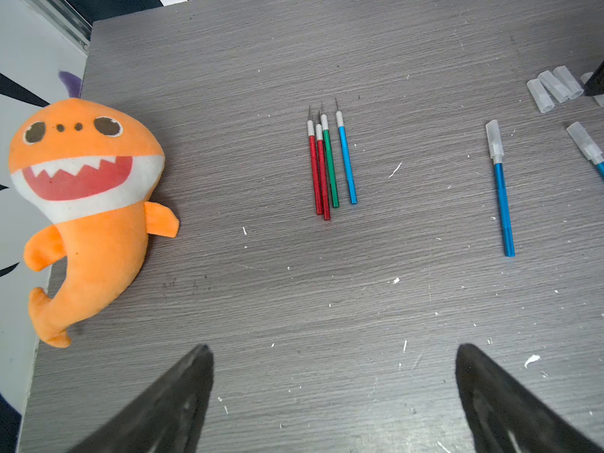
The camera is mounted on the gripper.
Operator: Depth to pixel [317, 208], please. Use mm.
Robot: About 284 mm.
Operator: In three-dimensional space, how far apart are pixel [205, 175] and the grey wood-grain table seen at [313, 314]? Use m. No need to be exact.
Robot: About 0.21 m.
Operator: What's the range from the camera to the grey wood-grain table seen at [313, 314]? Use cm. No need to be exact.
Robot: About 26 cm.
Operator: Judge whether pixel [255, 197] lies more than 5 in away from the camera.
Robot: Yes.
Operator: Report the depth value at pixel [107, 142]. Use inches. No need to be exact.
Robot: About 11 in.
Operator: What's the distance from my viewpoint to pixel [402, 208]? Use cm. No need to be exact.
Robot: About 27 cm.
